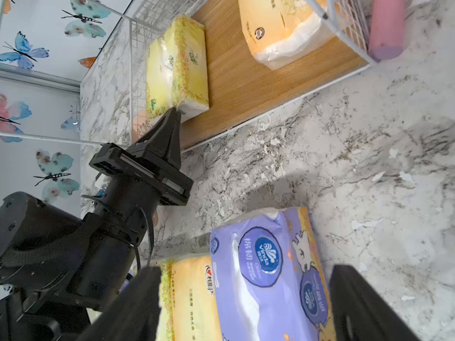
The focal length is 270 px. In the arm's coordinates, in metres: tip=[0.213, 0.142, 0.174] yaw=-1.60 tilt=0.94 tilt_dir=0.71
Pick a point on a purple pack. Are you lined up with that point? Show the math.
Purple pack: pixel (273, 300)
Spot straight below the gripper: (384, 228)
Offset right in the picture ≈ -0.071 m
Offset up in the picture ≈ -0.054 m
Picture right, in the arm's axes = (cos(yaw), sin(yaw)) = (cos(-1.60), sin(-1.60)) = (-0.029, -1.000)
Picture up, in the arm's axes = (-sin(yaw), cos(yaw)) = (1.000, -0.029)
Move = offset right × picture right + offset up × picture up = -0.071 × (-0.029, -1.000) + (-0.054) × (1.000, -0.029) = (-0.052, 0.073) m
New position = tip + move = (0.213, 0.142) + (-0.052, 0.073) = (0.161, 0.215) m
Length of the move = √((-0.052)² + 0.073²) = 0.090 m
Lined up (within 0.02 m)? 0.090 ≥ 0.02, so no
